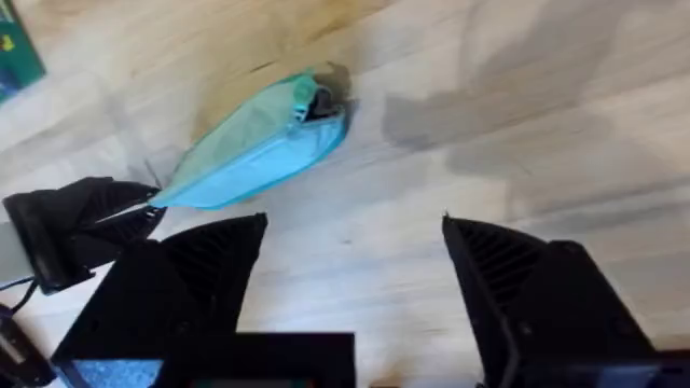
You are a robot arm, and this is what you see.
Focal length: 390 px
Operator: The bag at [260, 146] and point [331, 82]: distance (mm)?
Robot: About 107 mm
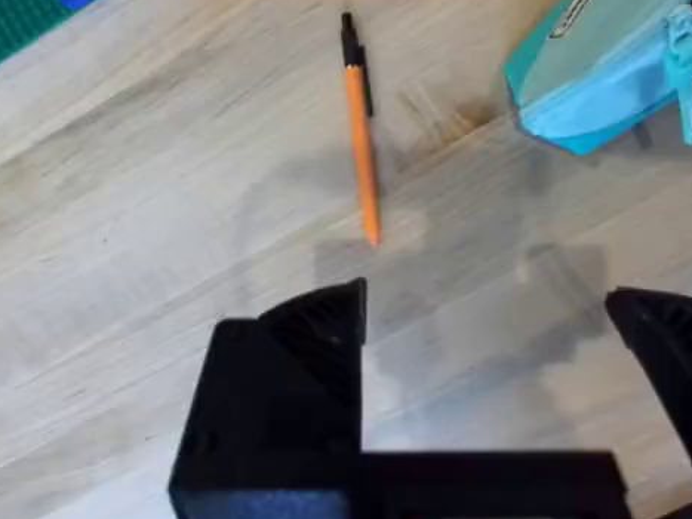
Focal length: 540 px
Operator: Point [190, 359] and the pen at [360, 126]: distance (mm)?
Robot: About 195 mm
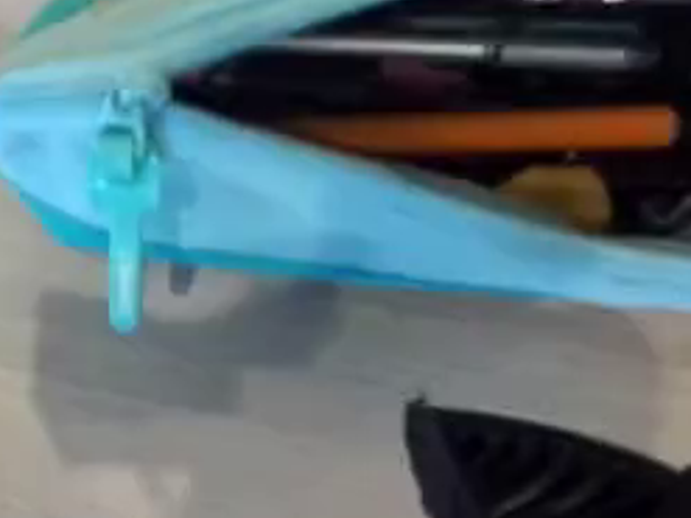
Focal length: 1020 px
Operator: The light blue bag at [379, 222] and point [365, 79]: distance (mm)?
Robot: About 48 mm
